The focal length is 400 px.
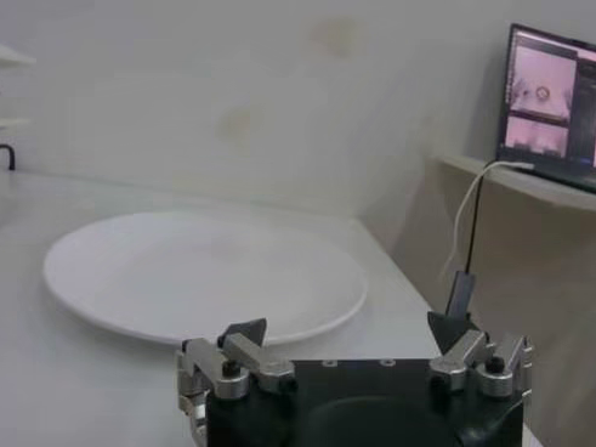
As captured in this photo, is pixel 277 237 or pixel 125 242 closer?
pixel 125 242

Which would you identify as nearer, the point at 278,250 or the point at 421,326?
the point at 421,326

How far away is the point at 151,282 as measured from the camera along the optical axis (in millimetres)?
404

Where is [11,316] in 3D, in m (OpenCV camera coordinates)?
(-0.224, 0.073, 0.330)

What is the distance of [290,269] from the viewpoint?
484 mm

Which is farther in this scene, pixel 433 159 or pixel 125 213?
pixel 433 159

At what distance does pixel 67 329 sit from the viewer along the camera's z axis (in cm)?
32.3

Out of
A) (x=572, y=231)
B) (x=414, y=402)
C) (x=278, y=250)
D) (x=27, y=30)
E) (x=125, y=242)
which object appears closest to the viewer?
(x=414, y=402)

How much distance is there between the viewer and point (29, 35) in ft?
2.235

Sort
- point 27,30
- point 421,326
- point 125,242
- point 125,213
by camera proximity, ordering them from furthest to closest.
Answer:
1. point 27,30
2. point 125,213
3. point 125,242
4. point 421,326

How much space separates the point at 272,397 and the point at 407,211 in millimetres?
714

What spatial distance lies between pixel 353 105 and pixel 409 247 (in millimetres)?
313

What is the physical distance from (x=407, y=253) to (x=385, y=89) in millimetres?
334

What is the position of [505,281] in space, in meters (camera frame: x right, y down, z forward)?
(0.461, 0.128, 0.848)

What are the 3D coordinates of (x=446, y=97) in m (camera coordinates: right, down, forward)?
(0.288, -0.244, 0.758)

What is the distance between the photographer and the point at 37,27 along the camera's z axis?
67.9 centimetres

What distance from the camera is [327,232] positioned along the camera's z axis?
667mm

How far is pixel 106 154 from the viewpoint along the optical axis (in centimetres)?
73.3

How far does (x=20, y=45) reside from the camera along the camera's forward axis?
68.4 cm

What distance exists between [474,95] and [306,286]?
562mm

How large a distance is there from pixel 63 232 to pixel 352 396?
47.3 centimetres

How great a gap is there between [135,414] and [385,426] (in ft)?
0.618

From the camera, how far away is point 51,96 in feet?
2.301
